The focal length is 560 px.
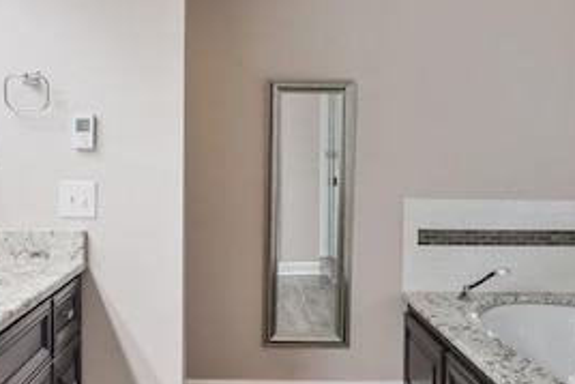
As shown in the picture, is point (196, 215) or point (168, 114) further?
point (196, 215)

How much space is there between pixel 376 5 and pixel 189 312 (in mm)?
1971

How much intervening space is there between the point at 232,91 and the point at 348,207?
90 centimetres

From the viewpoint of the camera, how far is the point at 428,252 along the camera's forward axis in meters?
3.19

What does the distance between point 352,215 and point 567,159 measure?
4.01 feet

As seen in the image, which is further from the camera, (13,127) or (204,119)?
(204,119)

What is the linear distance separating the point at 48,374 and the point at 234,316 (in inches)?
57.8

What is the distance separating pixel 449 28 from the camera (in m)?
3.13

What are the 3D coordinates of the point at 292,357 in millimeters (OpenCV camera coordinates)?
(13, 899, 3153)

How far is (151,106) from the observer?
202 cm

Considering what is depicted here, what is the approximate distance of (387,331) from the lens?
3196 millimetres

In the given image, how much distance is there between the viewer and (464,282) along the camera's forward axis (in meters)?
3.21

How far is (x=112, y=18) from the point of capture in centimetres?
199

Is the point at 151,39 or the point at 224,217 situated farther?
the point at 224,217

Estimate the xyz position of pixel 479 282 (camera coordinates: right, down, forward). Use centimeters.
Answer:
(100, 47, 310)

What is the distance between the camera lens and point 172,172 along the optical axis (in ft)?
6.71

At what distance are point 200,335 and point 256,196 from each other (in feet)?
2.70

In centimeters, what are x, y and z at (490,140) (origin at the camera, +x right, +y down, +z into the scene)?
(110, -29, 319)

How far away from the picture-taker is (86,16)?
1.98 meters

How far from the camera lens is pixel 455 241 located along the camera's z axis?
10.5 ft

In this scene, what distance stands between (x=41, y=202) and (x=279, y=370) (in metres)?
1.70
